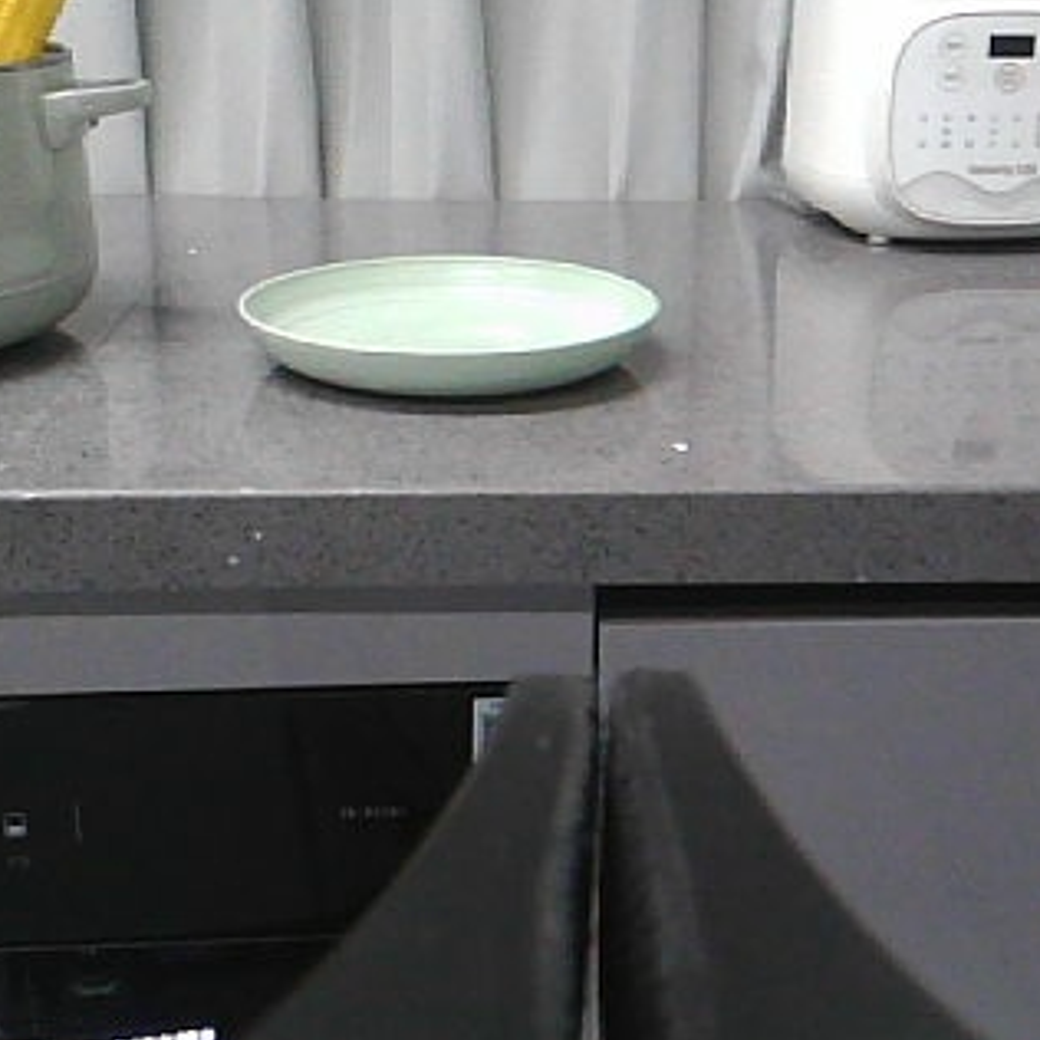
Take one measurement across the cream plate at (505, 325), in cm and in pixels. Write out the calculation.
True span ≈ 18.4 cm
Edges: (255, 325), (646, 325)
Span in the image = 646 - 255 = 391 px
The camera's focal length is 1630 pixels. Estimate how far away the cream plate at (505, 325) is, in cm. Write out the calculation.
Distance from the camera = focal length * true span / span in the image = 1630 * 18.4 / 391 = 76.7 cm
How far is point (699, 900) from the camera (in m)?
0.086
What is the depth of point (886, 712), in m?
0.649
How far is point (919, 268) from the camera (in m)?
1.003
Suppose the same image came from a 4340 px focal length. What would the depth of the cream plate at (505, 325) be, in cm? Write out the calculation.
Distance from the camera = focal length * true span / span in the image = 4340 * 18.4 / 391 = 204.2 cm
